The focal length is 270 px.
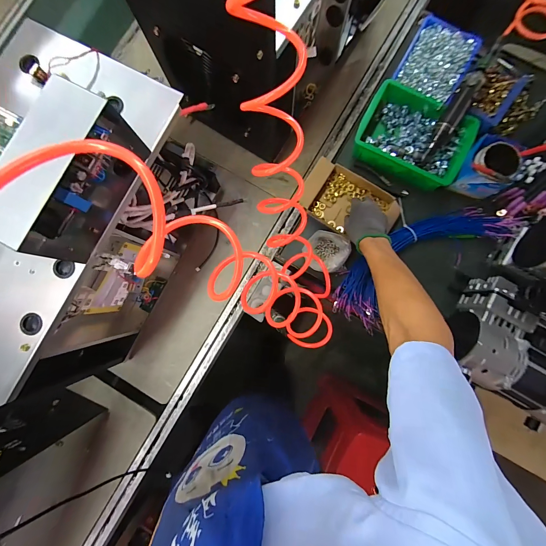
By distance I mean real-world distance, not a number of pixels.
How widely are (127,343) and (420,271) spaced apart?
0.750 metres

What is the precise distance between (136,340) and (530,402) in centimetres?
86.4

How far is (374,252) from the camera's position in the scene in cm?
50.7

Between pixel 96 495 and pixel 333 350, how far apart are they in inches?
41.38

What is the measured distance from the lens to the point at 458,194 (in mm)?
707

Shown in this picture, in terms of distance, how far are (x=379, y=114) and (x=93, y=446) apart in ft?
3.625

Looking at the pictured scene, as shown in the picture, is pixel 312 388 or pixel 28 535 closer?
pixel 28 535

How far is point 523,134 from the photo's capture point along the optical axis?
663 millimetres

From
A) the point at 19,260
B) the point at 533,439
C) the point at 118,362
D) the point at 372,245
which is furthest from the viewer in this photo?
the point at 533,439

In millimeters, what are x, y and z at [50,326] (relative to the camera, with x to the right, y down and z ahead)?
(-309, 74, 378)

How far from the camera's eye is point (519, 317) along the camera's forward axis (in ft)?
1.796

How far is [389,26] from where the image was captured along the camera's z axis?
746 millimetres

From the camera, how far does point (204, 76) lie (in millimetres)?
536

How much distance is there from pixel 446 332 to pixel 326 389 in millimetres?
1188

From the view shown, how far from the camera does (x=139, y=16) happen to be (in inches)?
18.34

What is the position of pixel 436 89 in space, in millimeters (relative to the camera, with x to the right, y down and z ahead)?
(386, -434, 644)

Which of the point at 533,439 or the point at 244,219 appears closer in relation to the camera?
the point at 244,219

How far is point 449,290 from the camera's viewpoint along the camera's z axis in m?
0.669

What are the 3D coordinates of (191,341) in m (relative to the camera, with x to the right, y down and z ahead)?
(-0.209, 0.175, 0.696)

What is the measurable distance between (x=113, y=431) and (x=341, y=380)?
1.011 m

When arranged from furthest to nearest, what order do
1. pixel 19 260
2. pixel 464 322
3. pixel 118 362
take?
1. pixel 118 362
2. pixel 464 322
3. pixel 19 260

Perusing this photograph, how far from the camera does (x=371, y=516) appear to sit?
21.6 centimetres

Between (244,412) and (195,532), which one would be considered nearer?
(195,532)
